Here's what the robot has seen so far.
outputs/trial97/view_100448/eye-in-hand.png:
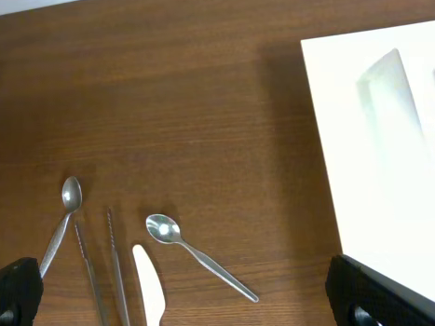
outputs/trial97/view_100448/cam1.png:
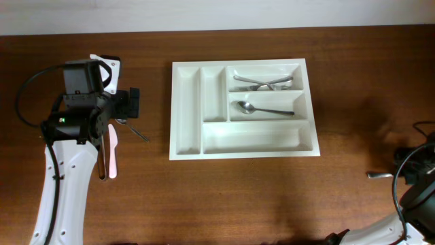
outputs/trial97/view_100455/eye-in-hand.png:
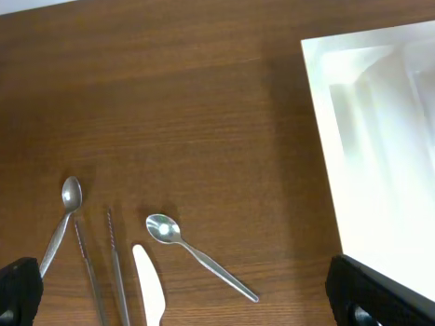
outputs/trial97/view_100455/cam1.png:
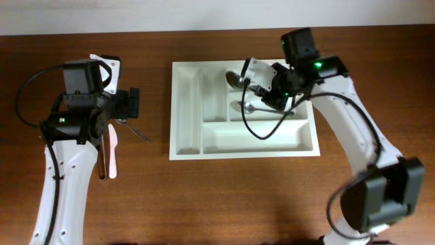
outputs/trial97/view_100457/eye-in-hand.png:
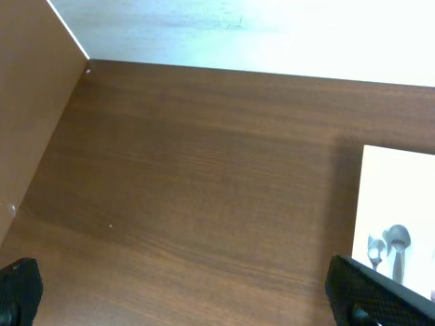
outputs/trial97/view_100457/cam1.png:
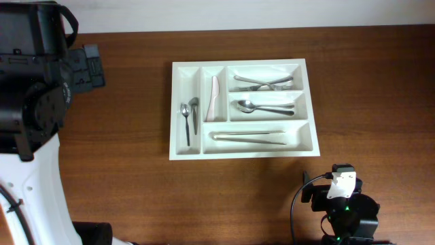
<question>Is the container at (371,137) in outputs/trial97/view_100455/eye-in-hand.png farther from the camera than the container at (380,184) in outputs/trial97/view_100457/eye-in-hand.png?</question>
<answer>no</answer>
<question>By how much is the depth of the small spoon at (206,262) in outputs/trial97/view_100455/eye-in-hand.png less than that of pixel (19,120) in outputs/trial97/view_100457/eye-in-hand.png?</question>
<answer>28.3 centimetres</answer>
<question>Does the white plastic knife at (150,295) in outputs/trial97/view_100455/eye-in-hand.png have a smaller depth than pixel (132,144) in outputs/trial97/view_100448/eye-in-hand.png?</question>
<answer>yes</answer>
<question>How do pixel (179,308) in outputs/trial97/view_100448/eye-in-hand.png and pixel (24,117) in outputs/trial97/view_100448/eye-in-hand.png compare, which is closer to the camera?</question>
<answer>pixel (179,308) in outputs/trial97/view_100448/eye-in-hand.png</answer>
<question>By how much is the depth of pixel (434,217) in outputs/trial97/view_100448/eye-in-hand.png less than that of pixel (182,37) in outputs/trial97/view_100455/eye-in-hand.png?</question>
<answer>11.0 centimetres</answer>
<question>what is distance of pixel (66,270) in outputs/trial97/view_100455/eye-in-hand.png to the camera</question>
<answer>32.6 centimetres</answer>
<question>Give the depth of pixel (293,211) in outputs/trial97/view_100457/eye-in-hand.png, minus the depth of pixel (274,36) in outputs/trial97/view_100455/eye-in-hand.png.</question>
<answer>14.8 centimetres</answer>
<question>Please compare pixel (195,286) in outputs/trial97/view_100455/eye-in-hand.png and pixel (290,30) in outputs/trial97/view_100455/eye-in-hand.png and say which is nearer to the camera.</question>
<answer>pixel (195,286) in outputs/trial97/view_100455/eye-in-hand.png</answer>
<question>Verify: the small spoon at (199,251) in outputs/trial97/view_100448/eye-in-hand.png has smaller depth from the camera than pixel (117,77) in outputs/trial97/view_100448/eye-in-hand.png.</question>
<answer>yes</answer>
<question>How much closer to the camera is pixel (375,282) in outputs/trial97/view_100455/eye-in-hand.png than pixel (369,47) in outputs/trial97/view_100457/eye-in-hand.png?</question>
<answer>47.0 centimetres</answer>
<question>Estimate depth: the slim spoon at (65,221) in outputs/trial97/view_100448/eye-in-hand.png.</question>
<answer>34.2 centimetres</answer>
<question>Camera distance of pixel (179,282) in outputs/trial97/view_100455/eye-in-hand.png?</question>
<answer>31.6 centimetres</answer>
